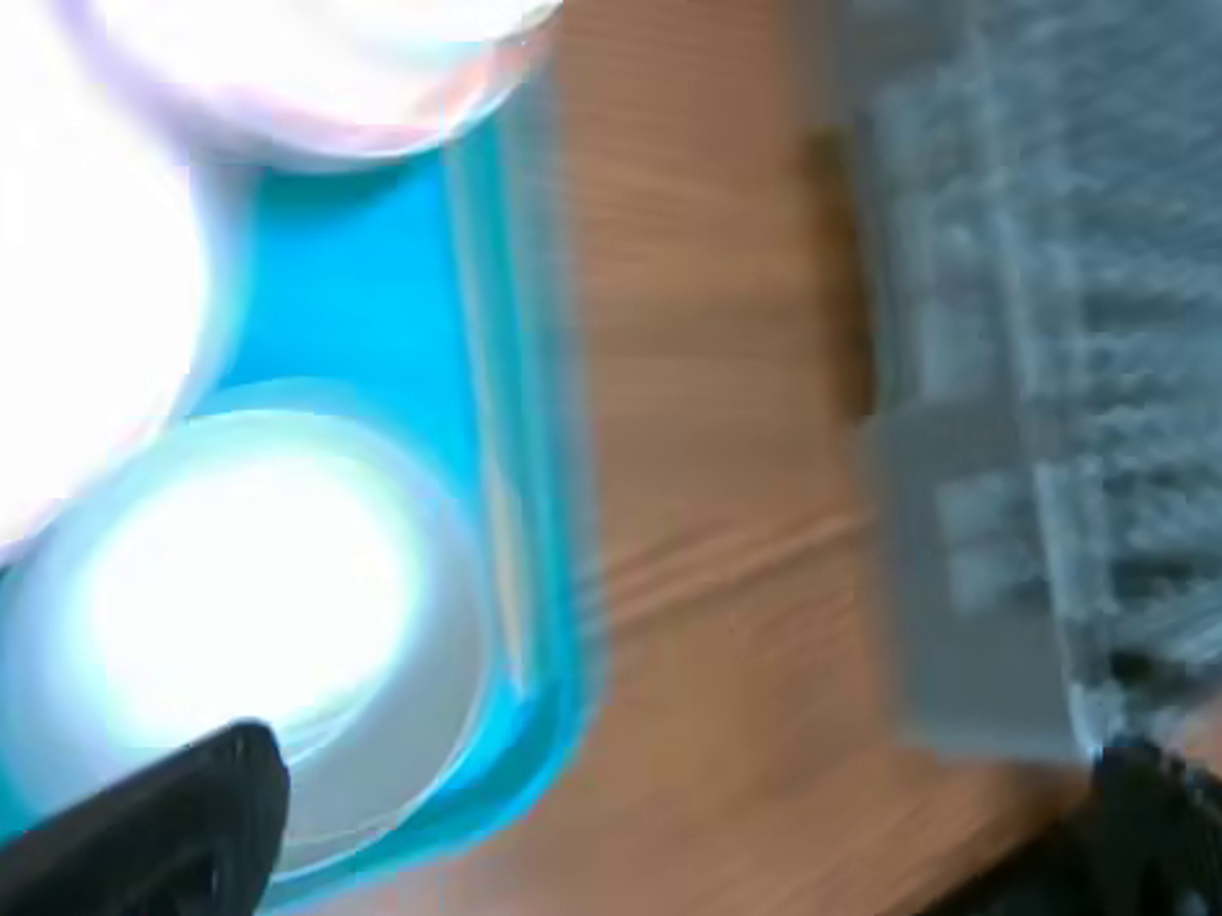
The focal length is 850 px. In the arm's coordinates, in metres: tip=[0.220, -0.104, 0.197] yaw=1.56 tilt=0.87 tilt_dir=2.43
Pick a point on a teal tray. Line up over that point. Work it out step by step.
Teal tray: at (403, 260)
Going straight down, the gripper lands at: (282, 664)
Error right in the picture ≈ 0.029 m
Error up in the picture ≈ 0.137 m
Picture right, in the arm's axes = (cos(yaw), sin(yaw)) = (cos(1.56), sin(1.56)) = (0.011, 1.000)
Picture up, in the arm's axes = (-sin(yaw), cos(yaw)) = (-1.000, 0.011)
Move = error right * picture right + error up * picture up = 0.029 * (0.011, 1.000) + 0.137 * (-1.000, 0.011) = (-0.137, 0.031) m
New position = tip + move = (0.220, -0.104) + (-0.137, 0.031) = (0.083, -0.073) m
Length of the move = sqrt((-0.137)^2 + 0.031^2) = 0.140 m
Lined up to begin with (within 0.02 m)? 0.140 >= 0.02, so no
